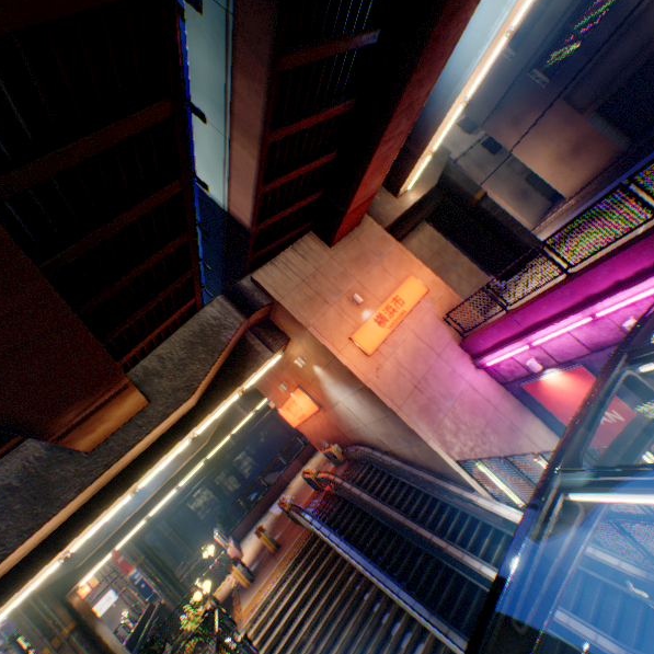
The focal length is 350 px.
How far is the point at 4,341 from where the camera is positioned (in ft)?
15.4

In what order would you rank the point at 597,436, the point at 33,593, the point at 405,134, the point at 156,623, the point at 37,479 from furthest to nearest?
1. the point at 156,623
2. the point at 33,593
3. the point at 597,436
4. the point at 405,134
5. the point at 37,479

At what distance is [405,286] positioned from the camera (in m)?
15.2

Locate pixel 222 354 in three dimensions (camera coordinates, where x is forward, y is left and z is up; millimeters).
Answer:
(12466, 3737, -981)

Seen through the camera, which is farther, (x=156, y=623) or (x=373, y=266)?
(x=156, y=623)

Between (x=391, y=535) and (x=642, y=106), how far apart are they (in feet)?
99.3

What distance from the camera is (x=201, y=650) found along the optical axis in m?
12.4

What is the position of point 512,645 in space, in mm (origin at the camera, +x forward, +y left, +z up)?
(3924, -2054, -3544)

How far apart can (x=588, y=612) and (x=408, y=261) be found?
12881mm

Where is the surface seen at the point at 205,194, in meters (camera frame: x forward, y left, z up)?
(11.90, 4.16, 4.52)

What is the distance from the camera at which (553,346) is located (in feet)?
38.8

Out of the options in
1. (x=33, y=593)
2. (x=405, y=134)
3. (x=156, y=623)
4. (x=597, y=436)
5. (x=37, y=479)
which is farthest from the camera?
(x=156, y=623)

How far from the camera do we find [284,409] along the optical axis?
2209 cm

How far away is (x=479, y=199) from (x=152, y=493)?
1054 inches

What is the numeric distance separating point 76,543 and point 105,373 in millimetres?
7310

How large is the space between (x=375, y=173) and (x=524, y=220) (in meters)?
23.7

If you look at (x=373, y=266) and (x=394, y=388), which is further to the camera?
(x=373, y=266)

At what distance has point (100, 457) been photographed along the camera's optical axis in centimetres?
1013

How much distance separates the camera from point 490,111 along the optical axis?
27036 millimetres

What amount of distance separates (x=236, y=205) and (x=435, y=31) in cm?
681

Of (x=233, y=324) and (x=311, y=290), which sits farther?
(x=311, y=290)

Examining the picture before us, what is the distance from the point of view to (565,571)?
14.4 feet

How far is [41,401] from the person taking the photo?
642 cm
